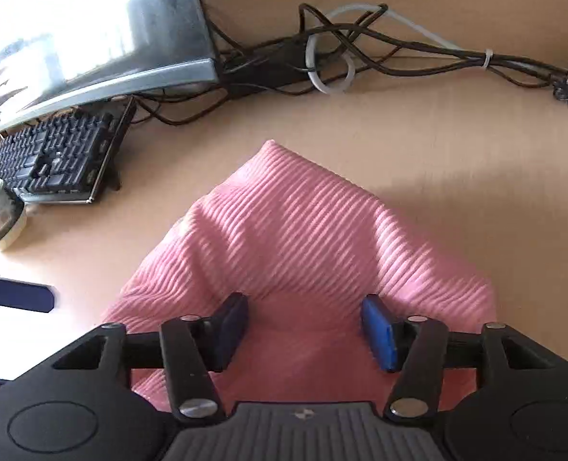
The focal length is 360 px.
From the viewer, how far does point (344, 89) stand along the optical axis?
13.24 inches

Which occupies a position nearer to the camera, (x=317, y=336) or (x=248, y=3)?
(x=317, y=336)

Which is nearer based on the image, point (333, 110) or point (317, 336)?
point (317, 336)

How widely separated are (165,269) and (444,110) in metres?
0.257

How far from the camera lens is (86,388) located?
5.6cm

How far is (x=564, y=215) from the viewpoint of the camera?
6.77 inches

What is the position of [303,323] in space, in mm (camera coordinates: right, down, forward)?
(7, 36, 134)

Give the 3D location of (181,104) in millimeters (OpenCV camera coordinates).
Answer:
(-132, -160, 425)

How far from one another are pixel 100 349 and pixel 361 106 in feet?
0.976

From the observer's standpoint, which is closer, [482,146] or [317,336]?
[317,336]

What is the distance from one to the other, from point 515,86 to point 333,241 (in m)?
0.275

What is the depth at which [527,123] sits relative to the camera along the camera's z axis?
232 millimetres

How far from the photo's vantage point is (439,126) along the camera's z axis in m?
0.260

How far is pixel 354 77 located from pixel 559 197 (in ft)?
0.803

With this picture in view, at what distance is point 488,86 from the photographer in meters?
0.276

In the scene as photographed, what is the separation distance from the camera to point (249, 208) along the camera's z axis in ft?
0.469

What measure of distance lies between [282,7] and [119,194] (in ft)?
0.890

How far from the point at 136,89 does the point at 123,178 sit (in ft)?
0.370

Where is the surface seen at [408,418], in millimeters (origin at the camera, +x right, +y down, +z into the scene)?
(20, 32, 52)

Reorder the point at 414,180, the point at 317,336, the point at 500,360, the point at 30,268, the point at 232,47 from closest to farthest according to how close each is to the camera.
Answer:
the point at 500,360
the point at 317,336
the point at 414,180
the point at 30,268
the point at 232,47

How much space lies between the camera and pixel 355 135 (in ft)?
0.926

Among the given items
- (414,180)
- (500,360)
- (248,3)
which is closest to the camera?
(500,360)

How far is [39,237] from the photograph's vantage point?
332mm
